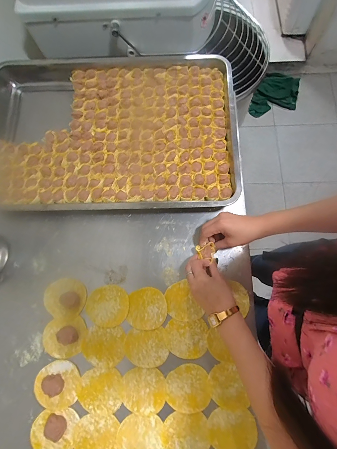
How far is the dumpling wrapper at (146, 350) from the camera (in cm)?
44.3
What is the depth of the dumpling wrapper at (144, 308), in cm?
46.2
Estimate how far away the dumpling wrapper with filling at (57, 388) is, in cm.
42.6
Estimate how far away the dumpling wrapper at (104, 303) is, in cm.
46.3
